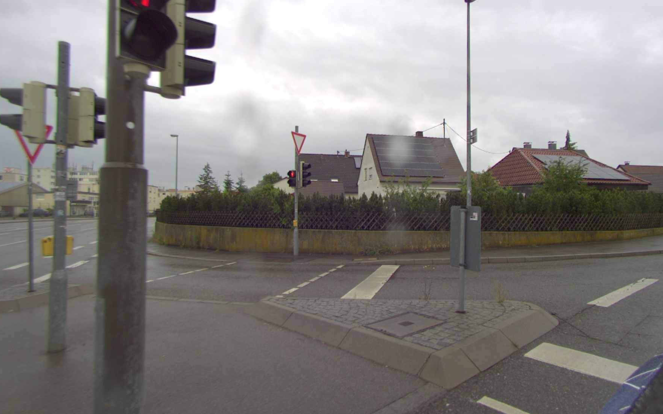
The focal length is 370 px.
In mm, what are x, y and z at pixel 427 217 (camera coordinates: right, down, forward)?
(3206, 322, 12475)

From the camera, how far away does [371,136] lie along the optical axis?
124ft

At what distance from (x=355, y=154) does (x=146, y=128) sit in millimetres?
57715

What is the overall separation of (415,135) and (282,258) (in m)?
29.3

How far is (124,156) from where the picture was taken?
2328mm

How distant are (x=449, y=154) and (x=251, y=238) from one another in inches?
1147

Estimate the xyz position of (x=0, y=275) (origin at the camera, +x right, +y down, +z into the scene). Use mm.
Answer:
(-8185, 1622, 9393)

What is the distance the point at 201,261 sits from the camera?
1189 centimetres

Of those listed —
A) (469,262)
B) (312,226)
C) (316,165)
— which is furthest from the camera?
(316,165)

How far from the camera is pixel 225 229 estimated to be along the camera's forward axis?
47.6 ft

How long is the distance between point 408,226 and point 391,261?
8.85 feet

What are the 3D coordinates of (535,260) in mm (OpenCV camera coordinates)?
(5511, 1405, 10104)

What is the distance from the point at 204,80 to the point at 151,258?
11750mm

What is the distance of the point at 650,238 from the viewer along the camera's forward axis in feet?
44.0

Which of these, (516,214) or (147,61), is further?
(516,214)

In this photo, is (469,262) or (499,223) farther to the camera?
(499,223)

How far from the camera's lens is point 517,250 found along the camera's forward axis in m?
11.0

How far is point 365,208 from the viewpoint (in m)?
12.5

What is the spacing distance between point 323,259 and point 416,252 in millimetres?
3016

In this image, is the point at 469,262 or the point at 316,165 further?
the point at 316,165

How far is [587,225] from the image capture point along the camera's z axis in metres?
13.5

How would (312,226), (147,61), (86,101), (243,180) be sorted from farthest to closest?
(243,180) > (312,226) > (86,101) > (147,61)

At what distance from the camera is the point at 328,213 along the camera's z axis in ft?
42.9
